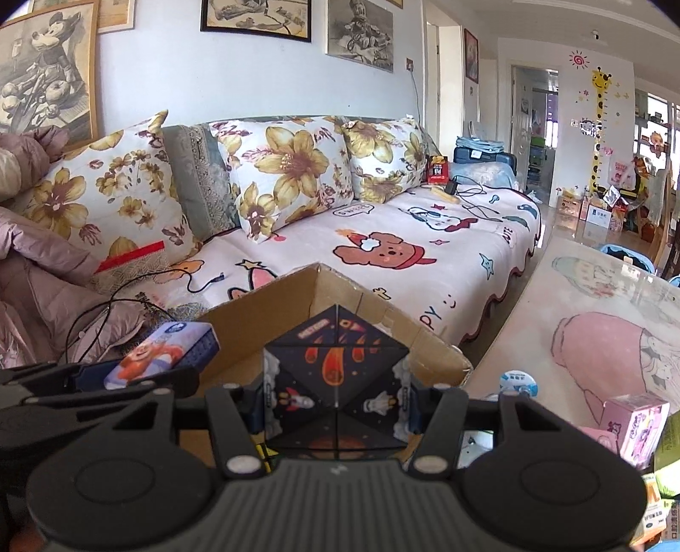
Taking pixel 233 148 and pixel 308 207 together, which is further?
pixel 308 207

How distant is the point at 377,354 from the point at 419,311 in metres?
0.477

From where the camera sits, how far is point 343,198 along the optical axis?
3.407 feet

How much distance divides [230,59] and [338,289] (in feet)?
3.280

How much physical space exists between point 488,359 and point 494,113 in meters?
3.799

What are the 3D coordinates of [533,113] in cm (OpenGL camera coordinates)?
(280.8, 267.0, -336.3)

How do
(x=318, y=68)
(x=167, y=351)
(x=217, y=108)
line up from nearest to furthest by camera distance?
1. (x=167, y=351)
2. (x=217, y=108)
3. (x=318, y=68)

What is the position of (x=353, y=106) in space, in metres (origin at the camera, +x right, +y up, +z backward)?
(0.072, 0.914, -1.322)

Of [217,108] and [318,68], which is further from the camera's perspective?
[318,68]

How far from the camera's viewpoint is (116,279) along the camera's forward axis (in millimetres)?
532

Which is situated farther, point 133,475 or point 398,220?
point 398,220

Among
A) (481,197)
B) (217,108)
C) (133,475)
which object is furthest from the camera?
(481,197)

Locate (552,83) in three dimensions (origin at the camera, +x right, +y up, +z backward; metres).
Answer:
(2.859, 2.879, -2.769)

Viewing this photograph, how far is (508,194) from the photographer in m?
1.373

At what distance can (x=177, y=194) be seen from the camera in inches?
27.41

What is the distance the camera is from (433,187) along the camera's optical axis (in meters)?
1.368

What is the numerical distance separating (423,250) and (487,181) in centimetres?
94.3

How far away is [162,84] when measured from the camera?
68.5 centimetres

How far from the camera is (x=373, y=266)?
74.8 centimetres

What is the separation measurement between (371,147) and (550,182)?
3830 mm

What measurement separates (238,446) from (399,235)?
930 millimetres

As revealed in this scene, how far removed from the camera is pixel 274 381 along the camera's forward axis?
101 millimetres

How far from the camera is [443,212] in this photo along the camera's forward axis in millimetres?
1156
